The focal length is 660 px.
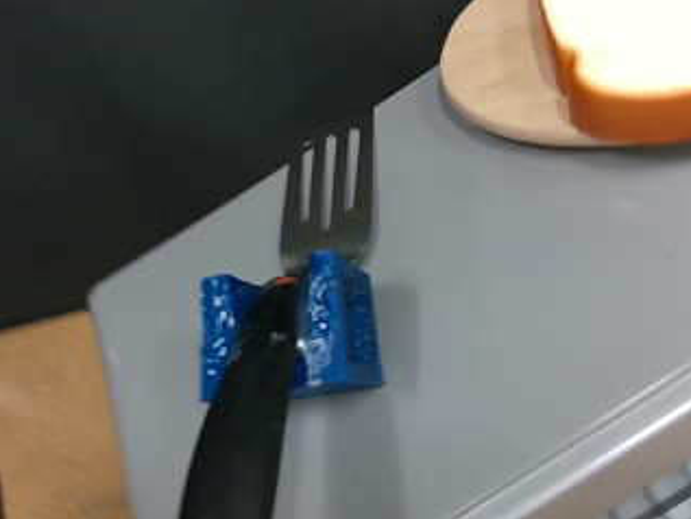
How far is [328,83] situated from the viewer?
478 millimetres

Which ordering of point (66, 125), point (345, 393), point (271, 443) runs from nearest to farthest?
point (271, 443) → point (345, 393) → point (66, 125)

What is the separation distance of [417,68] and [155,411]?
31.1 centimetres

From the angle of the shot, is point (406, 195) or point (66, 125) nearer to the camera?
point (406, 195)

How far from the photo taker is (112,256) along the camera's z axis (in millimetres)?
608

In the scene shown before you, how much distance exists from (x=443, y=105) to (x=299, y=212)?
7.9 cm

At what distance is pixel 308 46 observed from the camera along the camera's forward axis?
1.489ft

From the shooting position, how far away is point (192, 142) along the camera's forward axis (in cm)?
51.1

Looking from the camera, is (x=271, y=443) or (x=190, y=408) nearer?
(x=271, y=443)

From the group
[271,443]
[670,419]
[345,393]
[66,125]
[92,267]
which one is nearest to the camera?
[271,443]

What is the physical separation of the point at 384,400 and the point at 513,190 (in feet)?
0.306

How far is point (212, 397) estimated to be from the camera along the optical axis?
18.9 centimetres

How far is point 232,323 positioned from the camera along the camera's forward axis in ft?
0.696

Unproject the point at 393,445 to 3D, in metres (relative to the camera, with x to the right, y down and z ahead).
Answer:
(0.016, 0.061, 0.220)

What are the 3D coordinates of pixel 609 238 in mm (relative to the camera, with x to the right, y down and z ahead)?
(91, -7, 228)

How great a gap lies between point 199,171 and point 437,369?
0.357 meters

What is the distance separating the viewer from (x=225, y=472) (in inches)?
6.49

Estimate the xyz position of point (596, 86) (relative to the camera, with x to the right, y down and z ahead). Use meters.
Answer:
(0.083, -0.057, 0.220)

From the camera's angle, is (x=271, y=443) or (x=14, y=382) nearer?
(x=271, y=443)

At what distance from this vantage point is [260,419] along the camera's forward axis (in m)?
0.174

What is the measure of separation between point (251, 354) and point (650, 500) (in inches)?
10.05

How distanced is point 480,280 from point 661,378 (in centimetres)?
6.7

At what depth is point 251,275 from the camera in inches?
11.12
